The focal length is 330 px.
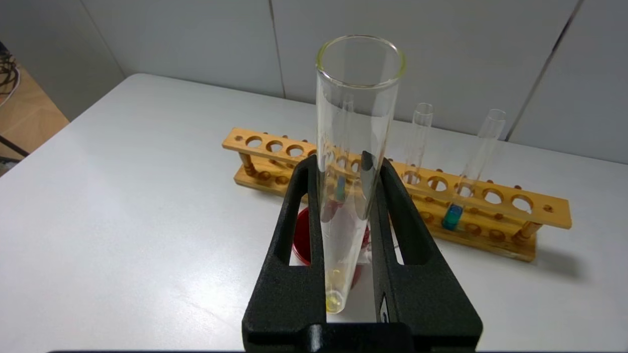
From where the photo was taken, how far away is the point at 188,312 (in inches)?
14.90

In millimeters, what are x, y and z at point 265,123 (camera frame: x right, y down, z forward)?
(-89, -97, 598)

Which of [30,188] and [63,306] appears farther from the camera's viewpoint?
[30,188]

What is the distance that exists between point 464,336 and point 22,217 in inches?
24.35

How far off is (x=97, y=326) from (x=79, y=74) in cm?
73.6

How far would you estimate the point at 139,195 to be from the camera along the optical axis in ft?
1.642

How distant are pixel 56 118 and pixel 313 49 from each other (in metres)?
2.233

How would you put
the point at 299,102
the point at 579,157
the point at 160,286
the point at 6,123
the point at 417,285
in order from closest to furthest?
the point at 417,285
the point at 160,286
the point at 579,157
the point at 299,102
the point at 6,123

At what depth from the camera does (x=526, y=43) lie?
1.375ft

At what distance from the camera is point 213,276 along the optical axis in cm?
40.7

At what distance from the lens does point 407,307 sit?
0.081 m

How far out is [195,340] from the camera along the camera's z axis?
35.8cm

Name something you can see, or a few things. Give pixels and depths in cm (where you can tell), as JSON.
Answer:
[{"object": "wooden rack", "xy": [504, 205], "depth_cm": 34.9}, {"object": "red cup", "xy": [305, 240]}]

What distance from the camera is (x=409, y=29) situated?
1.516 ft

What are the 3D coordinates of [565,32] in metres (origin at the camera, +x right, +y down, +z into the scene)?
(0.305, -0.174, 0.394)

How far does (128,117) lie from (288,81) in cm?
32.1

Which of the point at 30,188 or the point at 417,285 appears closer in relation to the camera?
the point at 417,285

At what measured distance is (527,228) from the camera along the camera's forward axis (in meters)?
0.371
